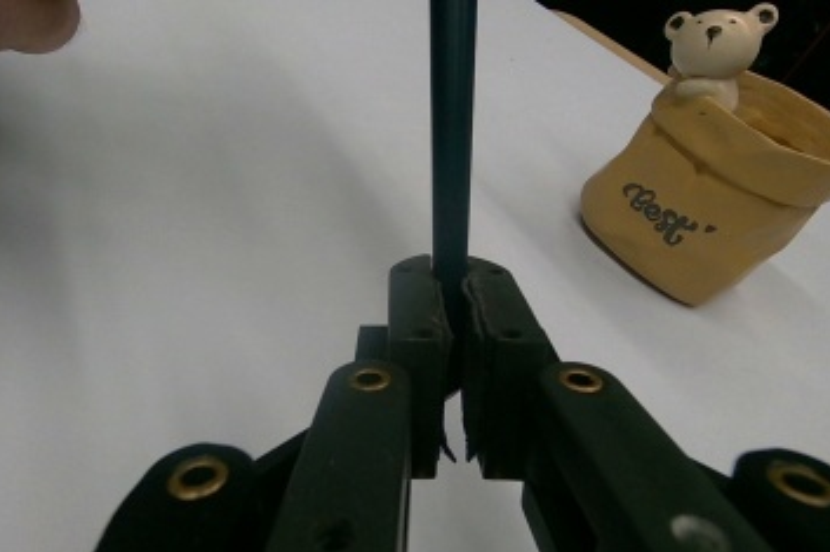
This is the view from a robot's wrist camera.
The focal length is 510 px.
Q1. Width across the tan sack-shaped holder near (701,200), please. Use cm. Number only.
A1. 7.0

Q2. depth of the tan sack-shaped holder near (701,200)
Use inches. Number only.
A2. 7.7

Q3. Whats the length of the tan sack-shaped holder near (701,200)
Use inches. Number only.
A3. 3.9

